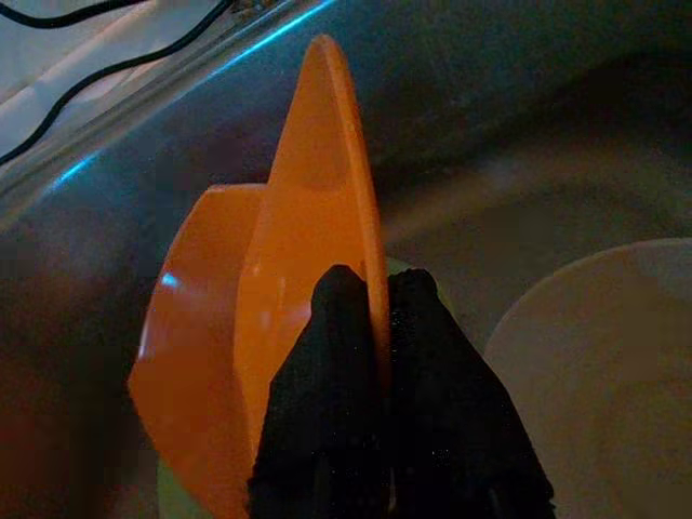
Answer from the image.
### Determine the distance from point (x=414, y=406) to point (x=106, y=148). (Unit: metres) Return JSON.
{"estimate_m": 0.288}

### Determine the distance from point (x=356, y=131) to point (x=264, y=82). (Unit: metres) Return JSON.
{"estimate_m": 0.199}

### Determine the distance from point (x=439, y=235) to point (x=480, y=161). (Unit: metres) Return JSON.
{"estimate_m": 0.057}

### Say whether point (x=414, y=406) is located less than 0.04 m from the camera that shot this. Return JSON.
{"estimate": false}

